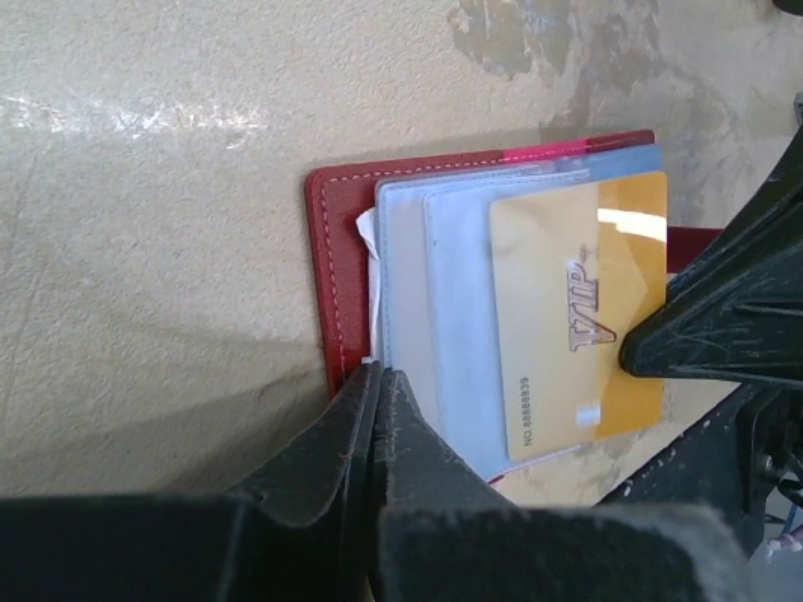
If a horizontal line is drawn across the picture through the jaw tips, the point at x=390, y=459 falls below it.
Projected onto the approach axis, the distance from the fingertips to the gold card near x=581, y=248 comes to 0.036 metres.
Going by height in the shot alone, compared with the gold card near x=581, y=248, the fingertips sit lower.
